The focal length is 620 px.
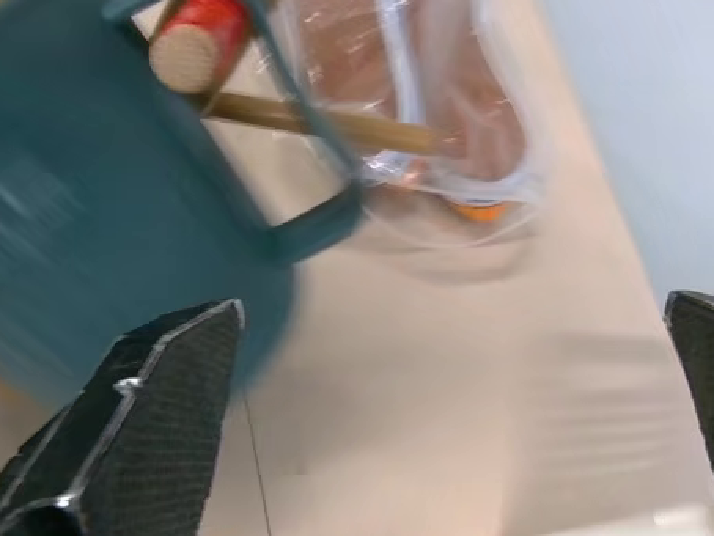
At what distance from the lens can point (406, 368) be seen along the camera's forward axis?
320 mm

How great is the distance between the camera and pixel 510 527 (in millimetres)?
311

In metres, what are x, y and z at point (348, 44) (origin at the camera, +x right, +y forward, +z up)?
(-0.004, 0.316, 0.115)

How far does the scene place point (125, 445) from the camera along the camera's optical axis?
0.064 m

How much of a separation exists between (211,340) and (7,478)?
34 mm

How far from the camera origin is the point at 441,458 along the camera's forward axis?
1.008 ft

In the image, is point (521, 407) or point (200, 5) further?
point (521, 407)

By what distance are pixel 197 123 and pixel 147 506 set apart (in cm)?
10.5

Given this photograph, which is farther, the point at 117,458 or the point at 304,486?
the point at 304,486

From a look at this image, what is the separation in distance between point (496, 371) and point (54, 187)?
0.901 ft

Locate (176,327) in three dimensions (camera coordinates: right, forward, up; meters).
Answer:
(-0.023, 0.081, -0.008)

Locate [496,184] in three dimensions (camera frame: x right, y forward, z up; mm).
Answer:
(72, 316, 43)

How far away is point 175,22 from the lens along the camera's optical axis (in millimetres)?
129

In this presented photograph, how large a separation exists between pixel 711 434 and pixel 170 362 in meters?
0.075

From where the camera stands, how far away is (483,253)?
390 mm

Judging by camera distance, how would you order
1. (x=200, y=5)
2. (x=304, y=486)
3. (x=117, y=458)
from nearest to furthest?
(x=117, y=458) < (x=200, y=5) < (x=304, y=486)

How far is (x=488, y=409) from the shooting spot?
1.109 feet

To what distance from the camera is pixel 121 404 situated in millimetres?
66

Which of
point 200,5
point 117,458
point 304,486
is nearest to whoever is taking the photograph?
point 117,458

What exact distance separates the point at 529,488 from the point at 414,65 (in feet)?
0.756

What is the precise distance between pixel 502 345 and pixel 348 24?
20.0cm

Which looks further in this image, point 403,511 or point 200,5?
point 403,511

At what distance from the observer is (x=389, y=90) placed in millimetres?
306
